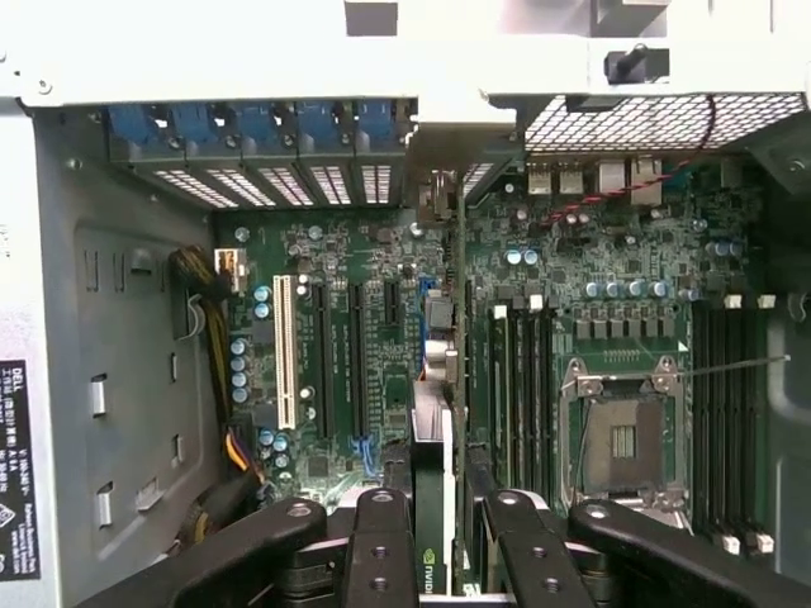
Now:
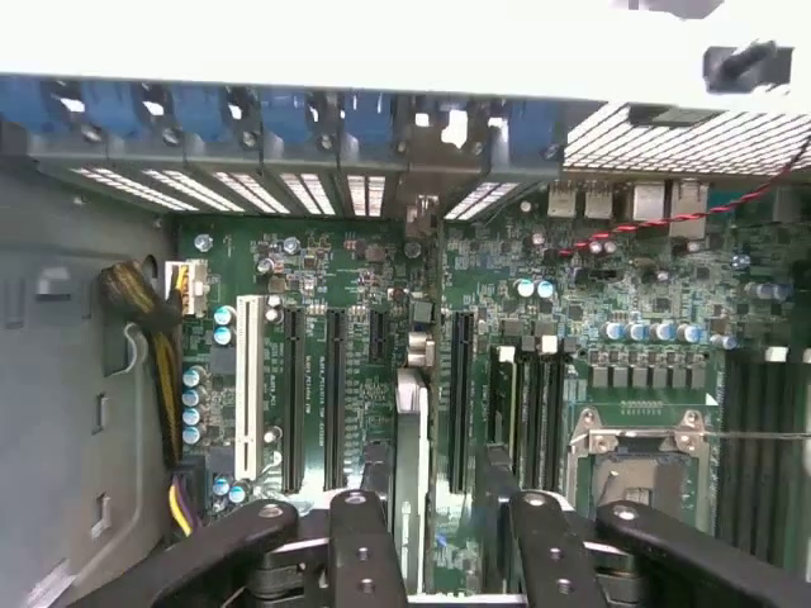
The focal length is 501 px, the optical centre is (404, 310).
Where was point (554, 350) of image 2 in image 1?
[540, 306]
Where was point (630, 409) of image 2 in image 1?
[612, 358]
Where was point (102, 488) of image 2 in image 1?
[175, 430]
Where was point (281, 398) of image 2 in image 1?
[313, 362]
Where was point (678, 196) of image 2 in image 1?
[636, 171]
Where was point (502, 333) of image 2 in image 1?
[497, 297]
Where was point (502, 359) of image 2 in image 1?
[496, 316]
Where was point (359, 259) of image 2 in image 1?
[372, 240]
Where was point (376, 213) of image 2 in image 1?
[385, 200]
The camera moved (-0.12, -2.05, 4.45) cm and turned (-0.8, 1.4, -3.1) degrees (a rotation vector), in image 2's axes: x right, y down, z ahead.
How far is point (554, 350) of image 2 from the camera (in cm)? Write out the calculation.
Same point in image 1: (540, 306)
Lens distortion: small
Without the rotation = (540, 306) rotated by (0.8, -1.4, 3.1) degrees = (527, 306)
Parallax in y = 306 - 350 = -44 px
Pixels from centre = 306 - 310 = -4 px
Depth = (focal length * move down - pixels from centre * move ahead) / parallax = (501 * (-2.05) - (-4) * 4.45) / (-44) = (-1027.05 - (-17.8)) / (-44) = -1009.25 / (-44) = 22.9 cm
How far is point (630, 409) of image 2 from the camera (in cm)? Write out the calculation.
Same point in image 1: (612, 358)
Lens distortion: small
Without the rotation = (612, 358) rotated by (0.8, -1.4, 3.1) degrees = (595, 361)
Parallax in y = 361 - 409 = -48 px
Pixels from centre = 361 - 310 = 51 px
Depth = (focal length * move down - pixels from centre * move ahead) / parallax = (501 * (-2.05) - 51 * 4.45) / (-48) = (-1027.05 - 226.95) / (-48) = -1254 / (-48) = 26.1 cm
